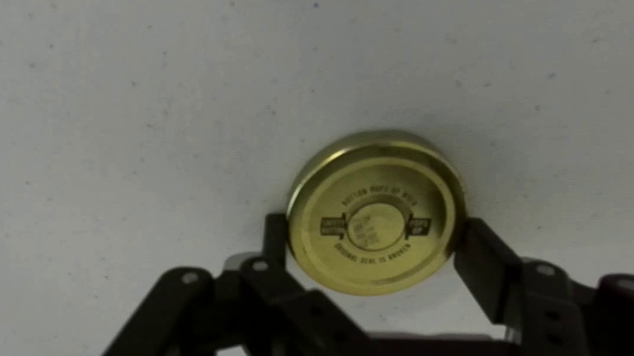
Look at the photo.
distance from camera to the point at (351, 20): 13.4 cm
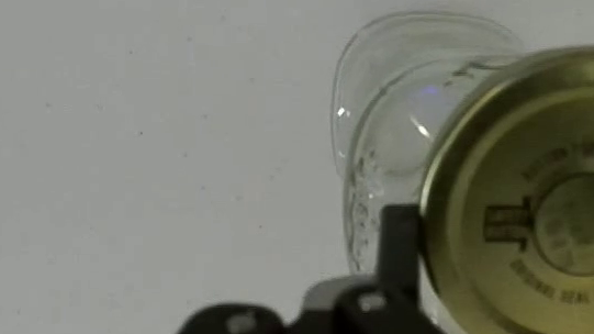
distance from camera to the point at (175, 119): 34.5 cm
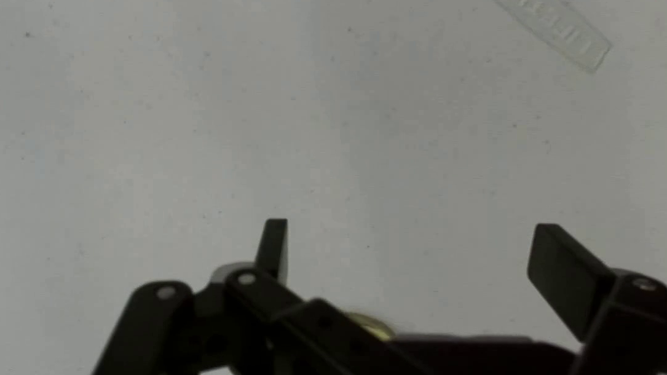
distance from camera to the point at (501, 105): 22.5 cm
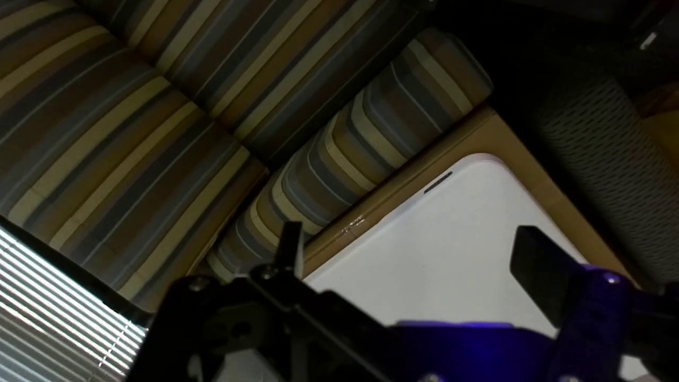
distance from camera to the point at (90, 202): 66.4 cm
